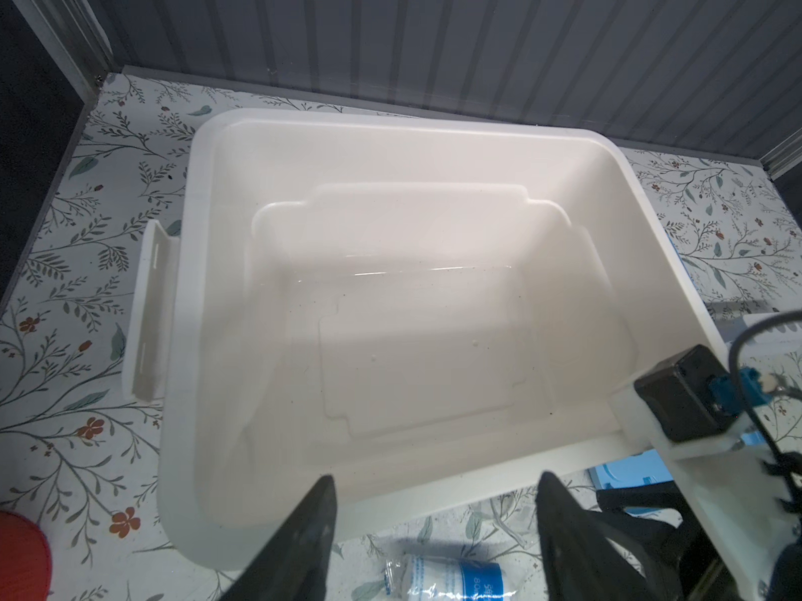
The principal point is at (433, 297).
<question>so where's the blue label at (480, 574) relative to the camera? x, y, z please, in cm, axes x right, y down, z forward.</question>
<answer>[3.6, 20.5, 27.0]</answer>
